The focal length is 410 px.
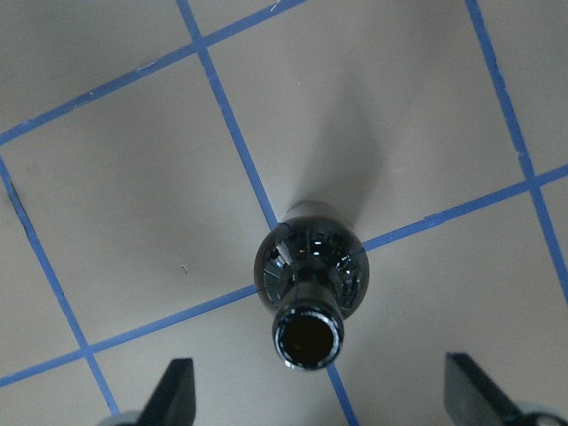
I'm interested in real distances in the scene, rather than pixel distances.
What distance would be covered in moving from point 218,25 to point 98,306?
12.19 inches

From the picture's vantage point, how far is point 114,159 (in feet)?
1.340

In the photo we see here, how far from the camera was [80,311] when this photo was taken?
0.434 m

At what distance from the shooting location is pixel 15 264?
43.3 cm

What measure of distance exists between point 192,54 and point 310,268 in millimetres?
262

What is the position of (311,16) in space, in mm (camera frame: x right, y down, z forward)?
(21, -178, 375)

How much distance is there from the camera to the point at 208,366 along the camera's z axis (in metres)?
0.430

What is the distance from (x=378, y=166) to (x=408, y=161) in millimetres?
28

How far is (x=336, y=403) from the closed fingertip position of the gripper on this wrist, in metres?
0.302

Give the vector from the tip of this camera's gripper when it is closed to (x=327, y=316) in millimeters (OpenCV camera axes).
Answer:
(6, -14, 20)

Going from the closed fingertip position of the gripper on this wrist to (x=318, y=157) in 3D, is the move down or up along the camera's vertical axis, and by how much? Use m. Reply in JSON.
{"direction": "up", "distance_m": 0.111}

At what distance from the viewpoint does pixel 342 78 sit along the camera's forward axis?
381 mm

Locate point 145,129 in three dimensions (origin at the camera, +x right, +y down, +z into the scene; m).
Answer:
(-0.141, -0.080, 0.402)

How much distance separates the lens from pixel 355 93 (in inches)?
15.02

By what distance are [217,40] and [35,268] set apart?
0.302 metres

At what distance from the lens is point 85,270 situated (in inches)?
16.81

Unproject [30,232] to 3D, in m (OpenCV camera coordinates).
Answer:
(-0.270, 0.023, 0.426)

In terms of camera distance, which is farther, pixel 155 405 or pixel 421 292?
pixel 421 292

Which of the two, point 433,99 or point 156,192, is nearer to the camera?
point 433,99

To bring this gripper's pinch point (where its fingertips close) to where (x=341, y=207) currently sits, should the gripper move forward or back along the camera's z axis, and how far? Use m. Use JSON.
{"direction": "forward", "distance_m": 0.237}

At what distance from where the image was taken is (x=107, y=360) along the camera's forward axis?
0.439 m

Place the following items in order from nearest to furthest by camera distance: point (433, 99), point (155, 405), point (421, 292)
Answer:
point (155, 405) < point (433, 99) < point (421, 292)

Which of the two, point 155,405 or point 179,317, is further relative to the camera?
point 179,317

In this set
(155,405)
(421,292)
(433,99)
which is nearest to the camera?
(155,405)

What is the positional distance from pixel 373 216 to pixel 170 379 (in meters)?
0.296

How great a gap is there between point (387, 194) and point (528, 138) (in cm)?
13.7

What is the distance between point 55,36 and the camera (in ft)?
1.300
